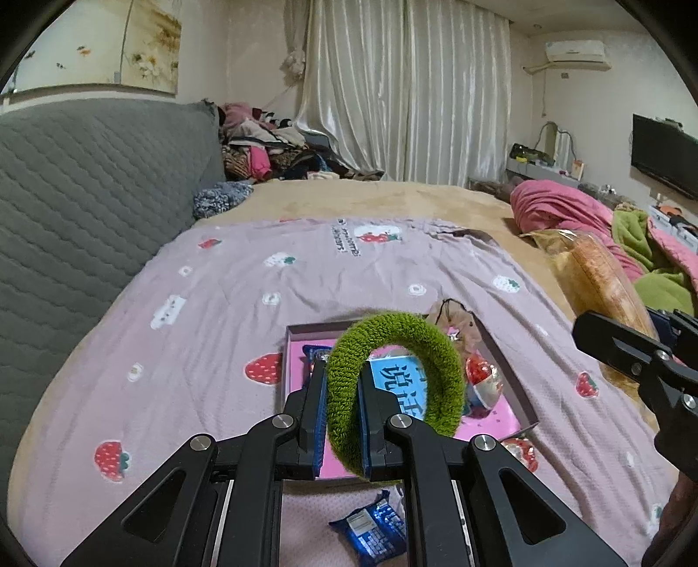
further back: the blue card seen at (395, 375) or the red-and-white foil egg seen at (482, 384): blue card
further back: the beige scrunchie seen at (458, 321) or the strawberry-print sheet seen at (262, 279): strawberry-print sheet
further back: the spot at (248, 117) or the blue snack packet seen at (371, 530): spot at (248, 117)
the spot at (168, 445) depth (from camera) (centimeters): 23
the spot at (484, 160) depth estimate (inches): 94
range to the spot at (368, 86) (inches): 74
